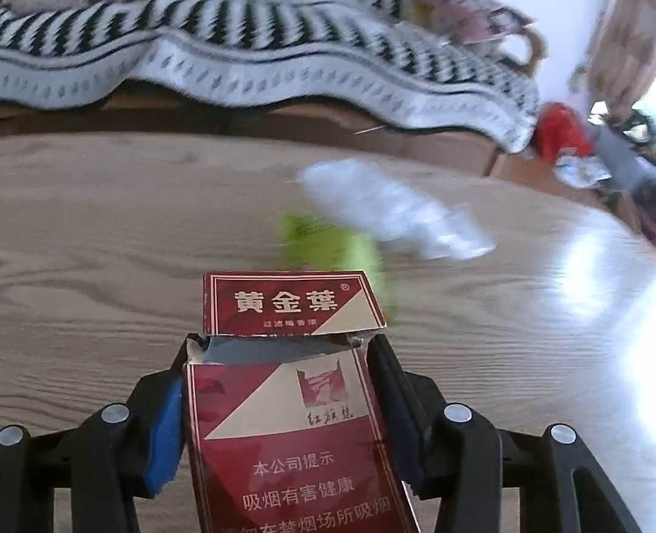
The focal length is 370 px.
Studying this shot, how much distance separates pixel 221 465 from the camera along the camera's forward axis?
81 millimetres

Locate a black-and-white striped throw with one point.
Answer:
(233, 38)

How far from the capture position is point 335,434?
0.300ft

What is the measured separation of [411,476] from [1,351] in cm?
23.6

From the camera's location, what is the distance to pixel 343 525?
7.6 cm

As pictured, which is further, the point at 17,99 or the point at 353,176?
the point at 17,99

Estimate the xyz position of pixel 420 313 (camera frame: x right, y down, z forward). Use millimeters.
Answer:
(69, 35, 272)

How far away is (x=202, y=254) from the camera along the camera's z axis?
259 mm

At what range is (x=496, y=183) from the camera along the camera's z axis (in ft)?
1.487

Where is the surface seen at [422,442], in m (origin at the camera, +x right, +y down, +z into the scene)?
(0.022, 0.039, 0.075)

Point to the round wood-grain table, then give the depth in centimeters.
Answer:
(39, 251), 21.8 centimeters

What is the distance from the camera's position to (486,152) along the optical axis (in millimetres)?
1161

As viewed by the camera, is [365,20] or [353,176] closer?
[353,176]

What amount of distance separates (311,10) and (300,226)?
89.7 centimetres

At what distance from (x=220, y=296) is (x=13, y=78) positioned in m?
0.902

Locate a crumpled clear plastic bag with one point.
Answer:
(391, 214)

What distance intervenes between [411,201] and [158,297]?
209 mm

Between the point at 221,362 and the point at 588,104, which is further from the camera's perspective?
the point at 588,104

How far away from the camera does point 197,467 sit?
0.079 m

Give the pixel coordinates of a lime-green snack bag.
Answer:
[337, 251]

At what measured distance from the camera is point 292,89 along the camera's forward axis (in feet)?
2.496
